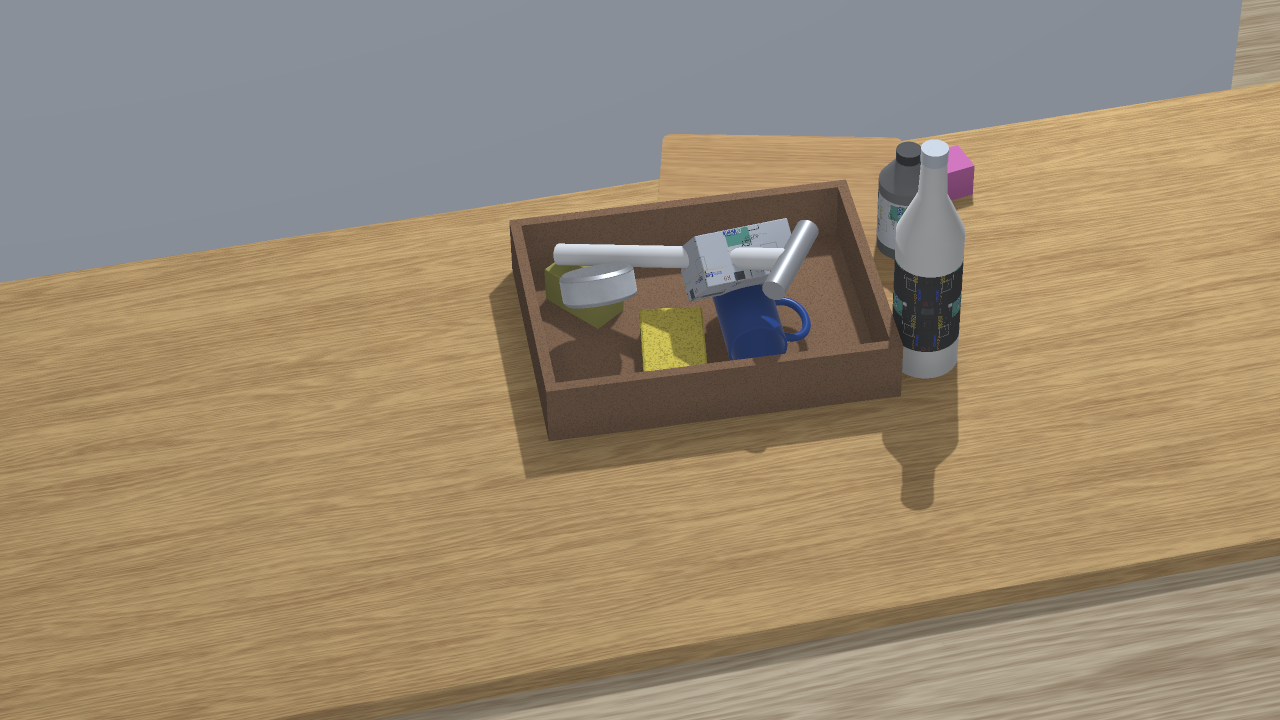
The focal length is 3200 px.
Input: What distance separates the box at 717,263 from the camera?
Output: 11.7 ft.
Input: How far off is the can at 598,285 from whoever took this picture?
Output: 11.7 ft.
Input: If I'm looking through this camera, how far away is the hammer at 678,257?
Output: 11.8 ft.
